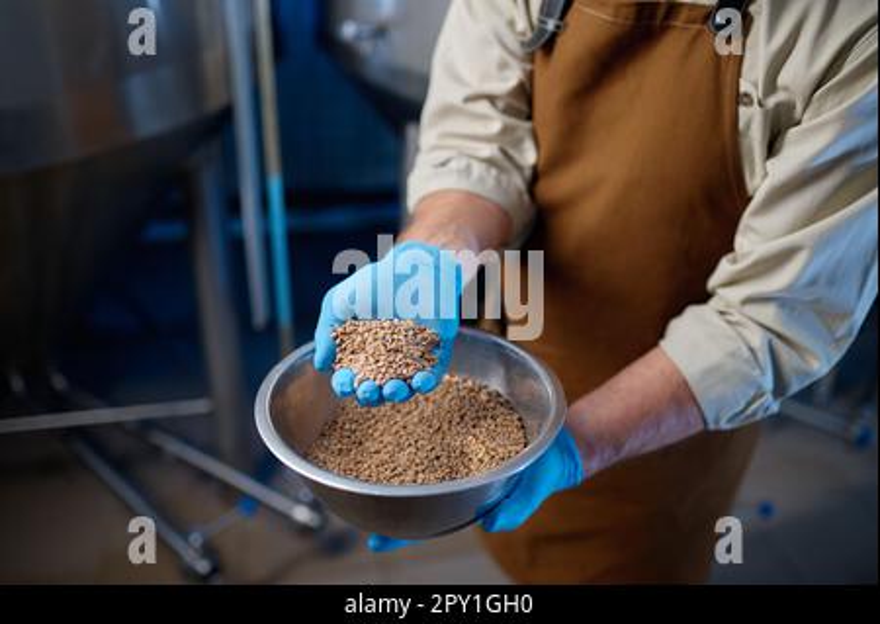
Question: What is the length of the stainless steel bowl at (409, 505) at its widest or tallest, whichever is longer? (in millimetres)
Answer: 255 millimetres

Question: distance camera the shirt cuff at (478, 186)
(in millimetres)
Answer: 1267 millimetres

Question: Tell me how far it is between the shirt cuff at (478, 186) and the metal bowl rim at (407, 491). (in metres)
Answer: 0.403 metres

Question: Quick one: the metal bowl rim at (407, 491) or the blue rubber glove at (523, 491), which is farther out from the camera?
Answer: the blue rubber glove

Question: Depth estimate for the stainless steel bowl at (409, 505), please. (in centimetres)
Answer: 99.1 centimetres

